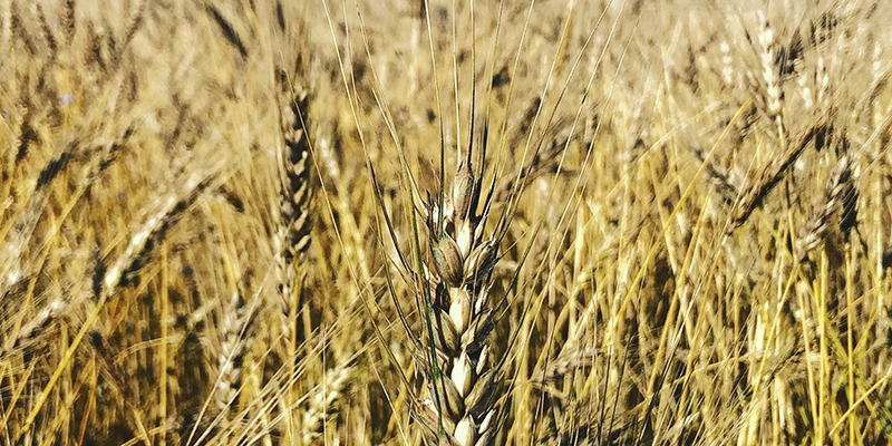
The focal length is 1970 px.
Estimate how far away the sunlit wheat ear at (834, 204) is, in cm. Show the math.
Edge pixels: (854, 158), (800, 262)
True span ≈ 3.1 cm
Span in the image = sqrt((854 - 800)^2 + (262 - 158)^2) = 117 px
Depth = focal length * true span / span in the image = 1970 * 3.1 / 117 = 52.2 cm
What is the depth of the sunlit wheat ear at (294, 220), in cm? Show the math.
Edge pixels: (298, 92), (294, 347)
True span ≈ 6.8 cm
Span in the image = sqrt((298 - 294)^2 + (347 - 92)^2) = 255 px
Depth = focal length * true span / span in the image = 1970 * 6.8 / 255 = 52.5 cm
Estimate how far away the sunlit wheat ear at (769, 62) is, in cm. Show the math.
Edge pixels: (761, 10), (775, 114)
True span ≈ 2.9 cm
Span in the image = sqrt((775 - 761)^2 + (114 - 10)^2) = 105 px
Depth = focal length * true span / span in the image = 1970 * 2.9 / 105 = 54.4 cm
